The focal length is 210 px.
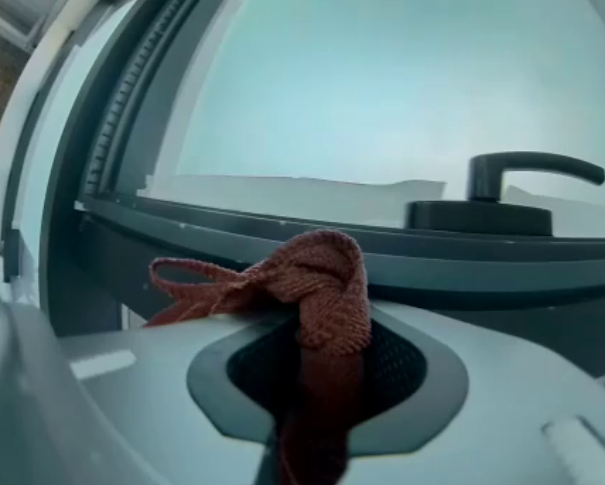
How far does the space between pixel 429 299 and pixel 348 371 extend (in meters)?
0.053

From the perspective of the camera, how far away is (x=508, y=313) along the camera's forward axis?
90 mm

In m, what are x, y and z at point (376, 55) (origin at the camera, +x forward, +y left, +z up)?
(0.165, -0.076, 0.199)

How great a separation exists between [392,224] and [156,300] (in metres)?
0.206

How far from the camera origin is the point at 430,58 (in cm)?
14.5

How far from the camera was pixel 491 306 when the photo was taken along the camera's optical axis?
92 mm

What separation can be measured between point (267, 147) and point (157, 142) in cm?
18.5

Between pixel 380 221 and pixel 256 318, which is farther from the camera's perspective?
pixel 380 221

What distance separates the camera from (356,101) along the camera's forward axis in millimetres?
175

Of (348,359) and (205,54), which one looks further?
(205,54)

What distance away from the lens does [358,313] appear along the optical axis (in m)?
0.079

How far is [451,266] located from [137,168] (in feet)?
1.146

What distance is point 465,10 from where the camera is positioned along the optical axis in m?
0.118

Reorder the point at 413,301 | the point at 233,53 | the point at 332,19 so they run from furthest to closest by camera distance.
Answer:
the point at 233,53
the point at 332,19
the point at 413,301

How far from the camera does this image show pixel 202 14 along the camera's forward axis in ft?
0.725

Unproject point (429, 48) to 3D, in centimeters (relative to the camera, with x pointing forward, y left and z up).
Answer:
(14.4, -13.4, 20.4)

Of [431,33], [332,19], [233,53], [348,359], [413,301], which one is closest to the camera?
[348,359]

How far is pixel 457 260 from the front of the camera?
0.094 m

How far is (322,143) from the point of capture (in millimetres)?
188

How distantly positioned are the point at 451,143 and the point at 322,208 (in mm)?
133

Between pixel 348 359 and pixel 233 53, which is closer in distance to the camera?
pixel 348 359

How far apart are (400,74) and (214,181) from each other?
0.236m

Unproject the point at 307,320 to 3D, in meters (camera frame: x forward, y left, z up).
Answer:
(0.083, -0.001, -0.030)
